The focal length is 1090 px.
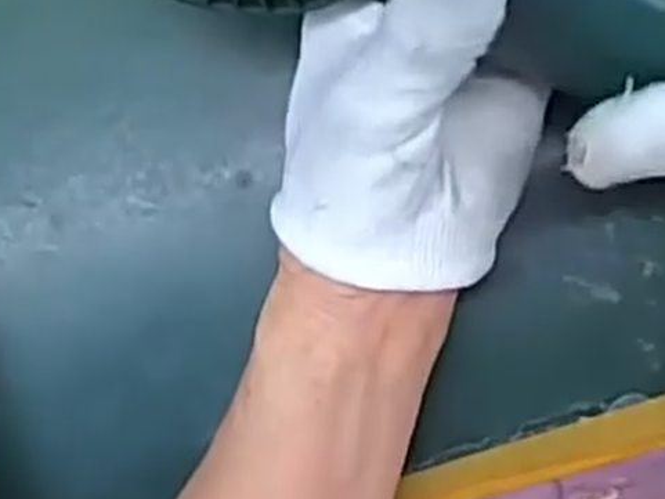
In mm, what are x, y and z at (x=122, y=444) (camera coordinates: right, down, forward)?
(-75, 70, 383)

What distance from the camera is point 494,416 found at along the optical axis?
1.221 feet

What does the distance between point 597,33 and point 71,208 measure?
0.183 meters

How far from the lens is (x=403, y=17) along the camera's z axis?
274 mm

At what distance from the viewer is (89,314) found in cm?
38.1

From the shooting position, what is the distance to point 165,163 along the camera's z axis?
37.7 cm

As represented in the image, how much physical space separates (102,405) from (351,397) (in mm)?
104

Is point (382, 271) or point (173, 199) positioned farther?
point (173, 199)

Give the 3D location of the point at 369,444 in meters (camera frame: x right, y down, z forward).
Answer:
(0.011, 0.060, 0.335)

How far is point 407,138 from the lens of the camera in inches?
11.43

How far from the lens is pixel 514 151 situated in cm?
33.0

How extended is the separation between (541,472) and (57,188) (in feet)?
0.635

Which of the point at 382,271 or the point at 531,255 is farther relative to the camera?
the point at 531,255

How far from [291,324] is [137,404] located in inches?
3.44

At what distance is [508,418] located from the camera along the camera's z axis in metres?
0.371

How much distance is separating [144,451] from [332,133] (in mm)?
151

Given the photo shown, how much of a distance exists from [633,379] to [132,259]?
0.573ft

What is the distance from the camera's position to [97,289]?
1.248 feet

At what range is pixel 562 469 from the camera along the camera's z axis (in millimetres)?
372

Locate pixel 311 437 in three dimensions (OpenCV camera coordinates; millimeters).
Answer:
(-7, 57, 326)
